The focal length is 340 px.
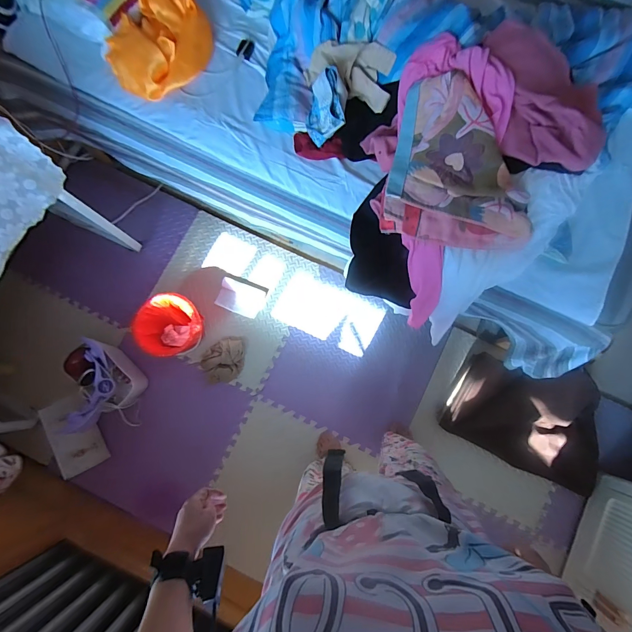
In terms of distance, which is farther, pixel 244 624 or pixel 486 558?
pixel 486 558

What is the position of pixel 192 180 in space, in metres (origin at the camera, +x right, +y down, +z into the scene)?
(-0.395, -0.434, 1.138)

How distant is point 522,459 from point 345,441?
0.627 m

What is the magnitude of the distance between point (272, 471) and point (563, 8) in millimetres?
1617

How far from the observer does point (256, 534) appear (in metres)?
1.142

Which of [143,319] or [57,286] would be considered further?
[57,286]

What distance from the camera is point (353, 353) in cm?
131.7

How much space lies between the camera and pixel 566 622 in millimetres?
217

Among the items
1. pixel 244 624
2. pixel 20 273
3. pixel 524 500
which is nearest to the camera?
pixel 244 624

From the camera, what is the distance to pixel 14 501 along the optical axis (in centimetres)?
105.5

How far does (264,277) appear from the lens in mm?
1378

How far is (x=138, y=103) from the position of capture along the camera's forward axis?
0.970 meters

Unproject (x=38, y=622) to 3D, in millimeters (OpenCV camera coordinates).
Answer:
(-650, 725, 815)

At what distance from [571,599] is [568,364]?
943 millimetres

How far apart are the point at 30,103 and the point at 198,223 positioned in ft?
1.871

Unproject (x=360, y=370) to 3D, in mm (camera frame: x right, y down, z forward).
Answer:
(175, 212, 1309)

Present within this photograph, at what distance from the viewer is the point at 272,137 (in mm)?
962

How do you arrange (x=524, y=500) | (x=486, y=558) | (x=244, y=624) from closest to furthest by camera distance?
1. (x=244, y=624)
2. (x=486, y=558)
3. (x=524, y=500)

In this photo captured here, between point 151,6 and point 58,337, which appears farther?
point 58,337

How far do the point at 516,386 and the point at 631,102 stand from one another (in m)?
0.841

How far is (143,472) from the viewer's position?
1313mm

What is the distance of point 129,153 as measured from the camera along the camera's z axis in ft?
3.705

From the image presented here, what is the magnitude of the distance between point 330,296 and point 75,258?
999 millimetres
